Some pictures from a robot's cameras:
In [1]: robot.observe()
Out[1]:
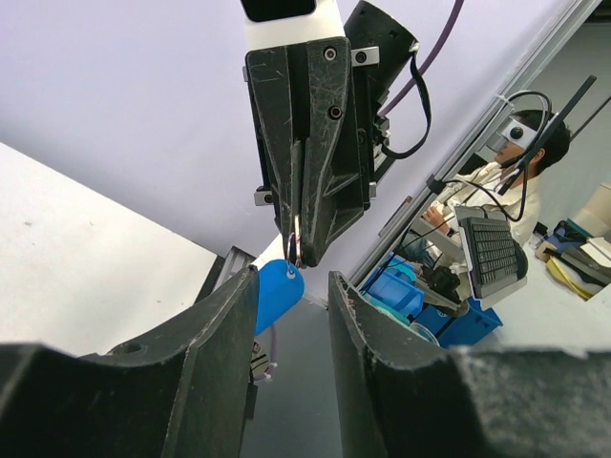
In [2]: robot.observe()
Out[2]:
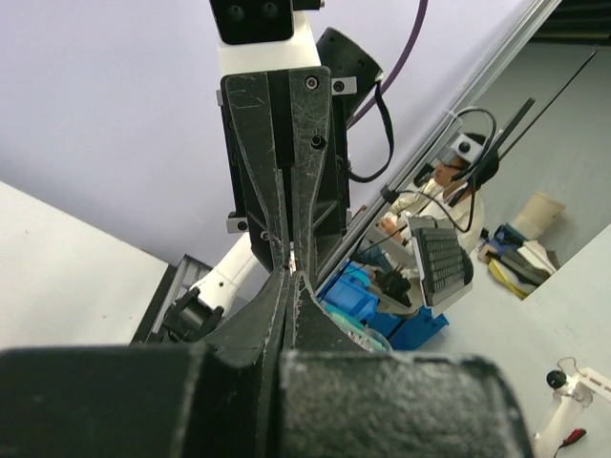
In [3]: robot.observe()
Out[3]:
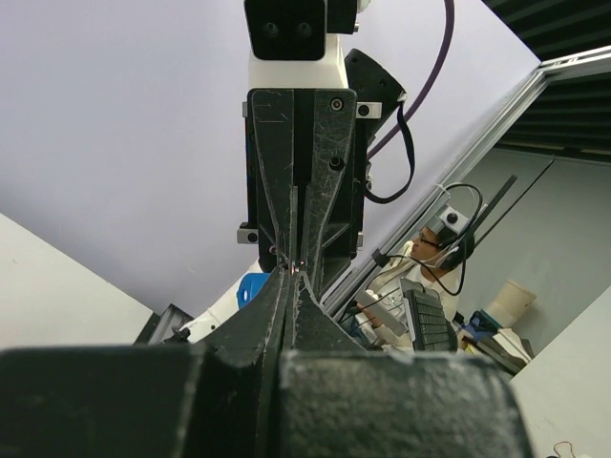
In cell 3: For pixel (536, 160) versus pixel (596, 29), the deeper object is pixel (536, 160).
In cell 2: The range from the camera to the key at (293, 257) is 16.6 cm.
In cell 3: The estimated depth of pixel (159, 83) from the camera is 72.5 cm.
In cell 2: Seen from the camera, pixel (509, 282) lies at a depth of 244.9 cm.
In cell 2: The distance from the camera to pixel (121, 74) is 70.1 cm.
